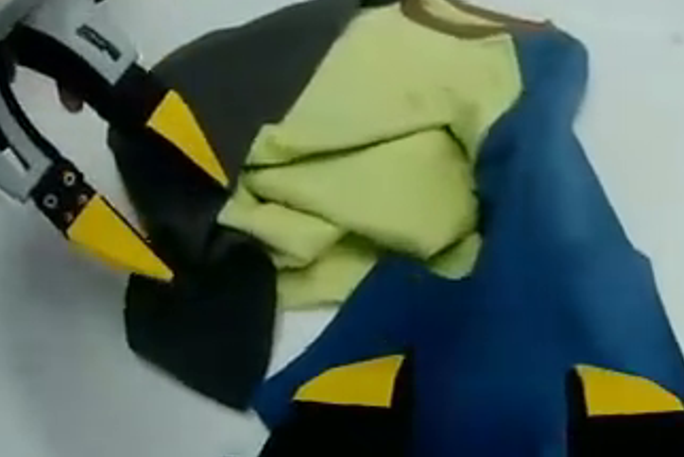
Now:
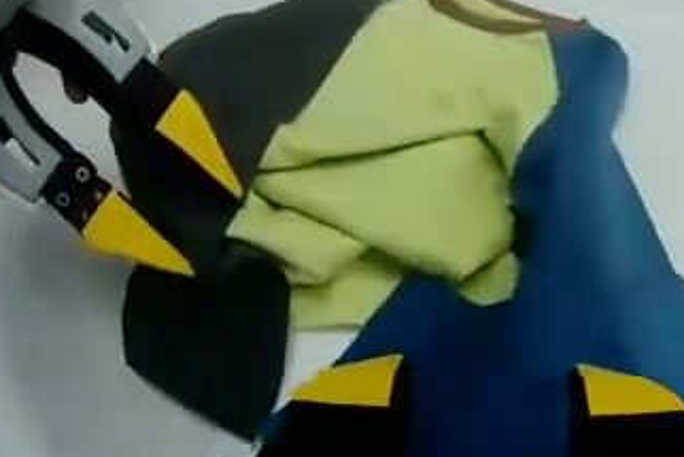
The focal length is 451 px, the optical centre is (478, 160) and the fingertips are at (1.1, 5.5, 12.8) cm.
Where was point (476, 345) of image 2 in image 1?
[449, 317]
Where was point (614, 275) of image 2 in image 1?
[573, 251]
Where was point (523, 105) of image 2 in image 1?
[486, 101]
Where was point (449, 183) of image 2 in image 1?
[419, 173]
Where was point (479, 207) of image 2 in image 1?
[446, 193]
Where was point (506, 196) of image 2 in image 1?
[471, 182]
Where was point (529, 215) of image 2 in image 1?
[491, 198]
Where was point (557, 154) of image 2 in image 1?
[517, 143]
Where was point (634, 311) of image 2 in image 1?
[592, 283]
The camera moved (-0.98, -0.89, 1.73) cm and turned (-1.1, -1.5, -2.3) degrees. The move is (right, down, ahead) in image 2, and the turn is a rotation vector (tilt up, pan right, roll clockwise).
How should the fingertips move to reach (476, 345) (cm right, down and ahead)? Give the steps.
Match in image 1: (449, 317)
Lens distortion: too large to triangulate
Estimated depth ≈ 14.3 cm
Right of the camera ≈ -0.1 cm
Down from the camera ≈ 6.2 cm
From the fingertips = (right, down, depth) - fingertips = (-0.1, 6.2, 14.3) - (1.1, 5.5, 12.8) = (-1.2, 0.7, 1.5) cm
Between the fingers? no
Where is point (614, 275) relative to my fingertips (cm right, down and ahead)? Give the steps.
Match in image 1: (573, 251)
Lens distortion: too large to triangulate
Estimated depth ≈ 15.5 cm
Right of the camera ≈ 5.0 cm
Down from the camera ≈ 4.2 cm
From the fingertips = (right, down, depth) - fingertips = (5.0, 4.2, 15.5) - (1.1, 5.5, 12.8) = (3.9, -1.3, 2.7) cm
Between the fingers? no
